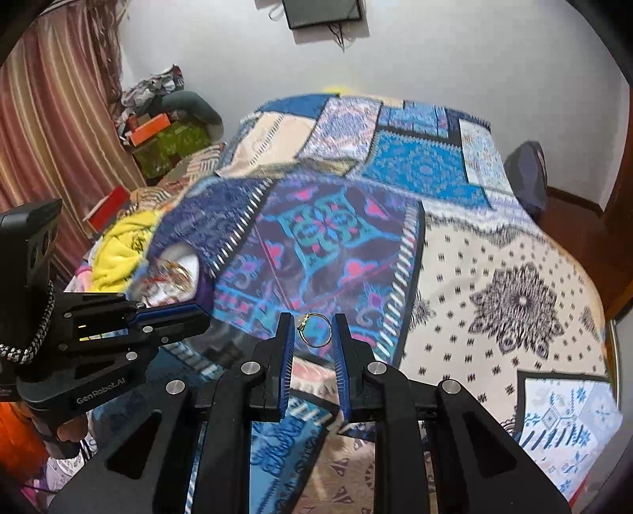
pixel [460, 147] distance from lens:
0.474 meters
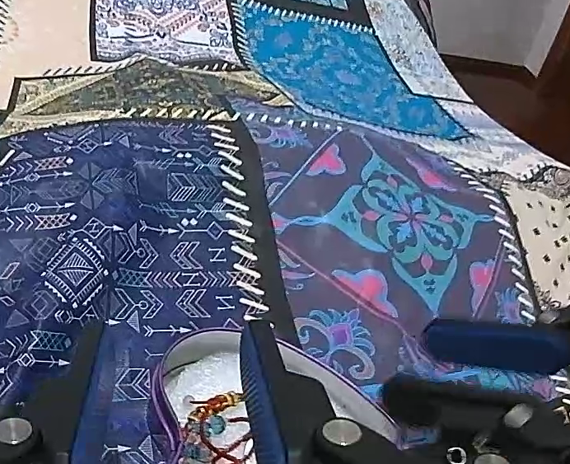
pixel [497, 278] distance from lens:
0.322 meters
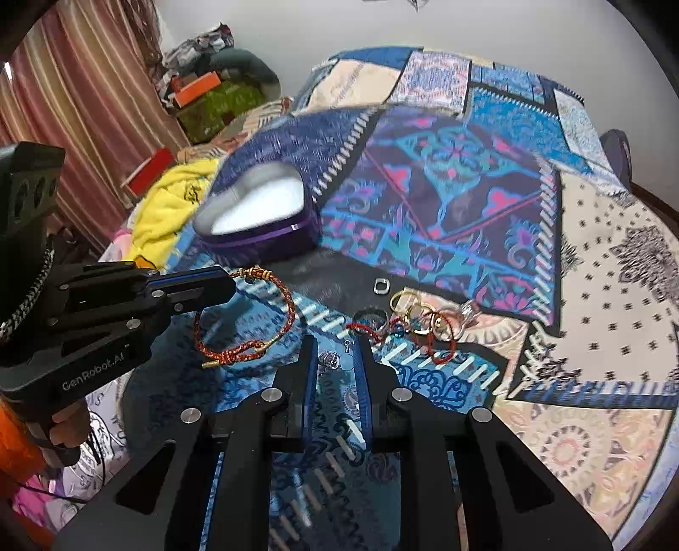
pixel [304, 430] distance from lens:
0.067 meters
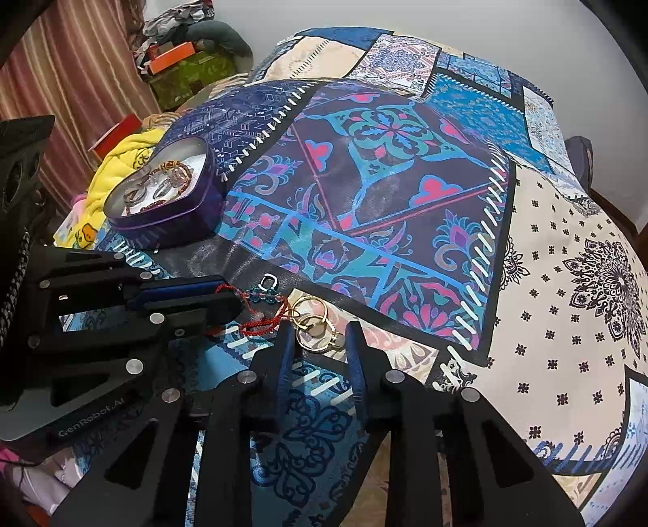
pixel [409, 333] distance from lens:
0.119 meters
